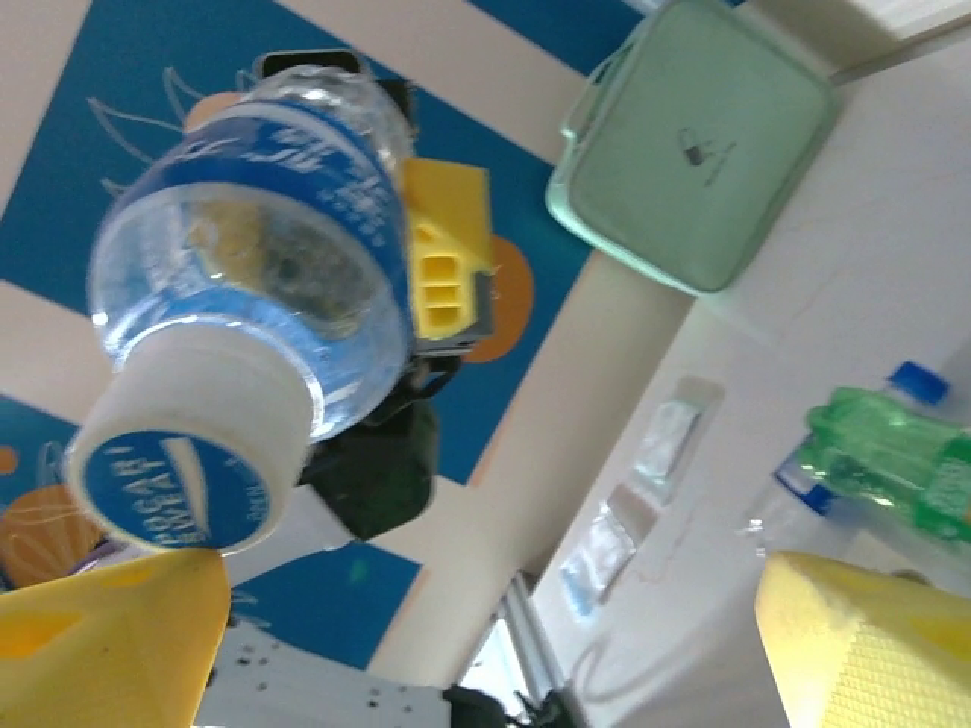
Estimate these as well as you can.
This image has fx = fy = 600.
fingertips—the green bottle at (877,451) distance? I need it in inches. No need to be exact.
approx. 12 in
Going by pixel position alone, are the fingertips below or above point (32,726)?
above
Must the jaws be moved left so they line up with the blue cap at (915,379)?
no
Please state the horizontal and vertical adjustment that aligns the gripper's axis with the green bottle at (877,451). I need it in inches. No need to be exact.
8 in right; 4 in down
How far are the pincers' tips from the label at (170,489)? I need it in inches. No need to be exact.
approx. 2 in
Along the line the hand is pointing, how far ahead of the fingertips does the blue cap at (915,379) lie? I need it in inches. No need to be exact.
approx. 10 in
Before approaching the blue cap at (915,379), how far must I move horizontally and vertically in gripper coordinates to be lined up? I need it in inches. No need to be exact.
10 in right; 4 in down
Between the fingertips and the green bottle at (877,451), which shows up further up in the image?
the green bottle at (877,451)
